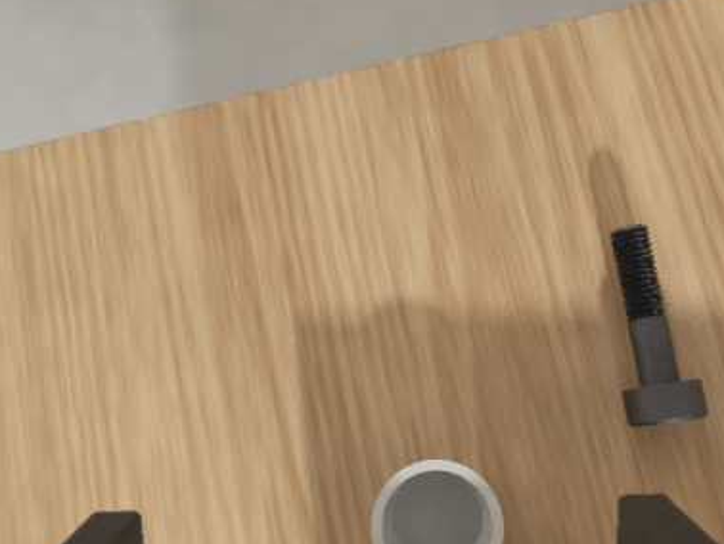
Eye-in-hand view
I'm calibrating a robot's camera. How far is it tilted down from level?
74 deg
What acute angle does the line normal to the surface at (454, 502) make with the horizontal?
90 deg
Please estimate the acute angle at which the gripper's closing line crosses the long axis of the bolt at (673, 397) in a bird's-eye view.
84 deg
